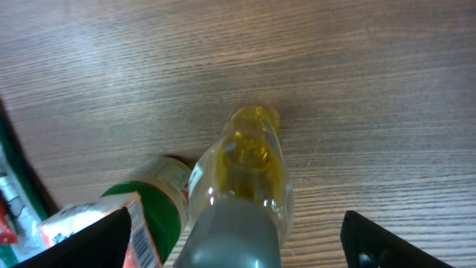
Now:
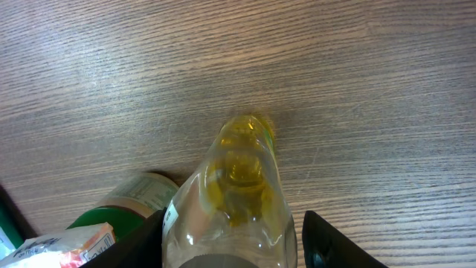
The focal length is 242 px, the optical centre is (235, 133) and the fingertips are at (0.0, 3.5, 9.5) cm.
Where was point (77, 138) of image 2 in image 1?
[101, 124]
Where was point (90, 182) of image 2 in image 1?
[111, 164]
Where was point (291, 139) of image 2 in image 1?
[295, 130]
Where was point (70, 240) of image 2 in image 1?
[107, 204]
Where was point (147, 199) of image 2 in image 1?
[166, 178]
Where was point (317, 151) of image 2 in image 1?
[319, 142]
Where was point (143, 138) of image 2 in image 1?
[161, 125]
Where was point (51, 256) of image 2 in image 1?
[94, 214]
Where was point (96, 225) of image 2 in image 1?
[127, 193]
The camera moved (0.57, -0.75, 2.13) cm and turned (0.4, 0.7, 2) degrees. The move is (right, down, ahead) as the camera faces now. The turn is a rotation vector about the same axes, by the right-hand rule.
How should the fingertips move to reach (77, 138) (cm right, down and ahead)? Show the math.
In image 1: (101, 124)
Lens distortion: small
Without the rotation = (101, 124) rotated by (-0.4, -0.7, -2) degrees = (97, 130)
Parallax in x = 97 - 77 = 20 px
Pixels from centre = 97 - 235 = -138 px
Depth = (focal length * move right - pixels from centre * move ahead) / parallax = (242 * 0.57 - (-138) * 2.13) / 20 = (137.94 - (-293.94)) / 20 = 431.88 / 20 = 21.6 cm
Right of the camera = (x - centre x) * depth / focal length = (77 - 235) * 21.6 / 242 = -14.1 cm
Down from the camera = (y - centre y) * depth / focal length = (138 - 133) * 21.6 / 242 = 0.4 cm
Offset = (right, down, depth) - fingertips = (-14.1, 0.4, 21.6) - (0.0, 3.5, 9.5) = (-14.1, -3.1, 12.1) cm
Would closing now pinch that exact spot? no
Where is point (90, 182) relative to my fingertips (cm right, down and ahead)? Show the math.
In image 1: (111, 164)
Lens distortion: small
Without the rotation = (111, 164) rotated by (-0.4, -0.7, -2) degrees = (108, 170)
Parallax in x = 108 - 90 = 18 px
Pixels from centre = 108 - 235 = -127 px
Depth = (focal length * move right - pixels from centre * move ahead) / parallax = (242 * 0.57 - (-127) * 2.13) / 18 = (137.94 - (-270.51)) / 18 = 408.45 / 18 = 22.7 cm
Right of the camera: about -13.8 cm
Down from the camera: about 4.7 cm
Offset = (right, down, depth) - fingertips = (-13.8, 4.7, 22.7) - (0.0, 3.5, 9.5) = (-13.8, 1.2, 13.2) cm
Would closing now pinch that exact spot? no
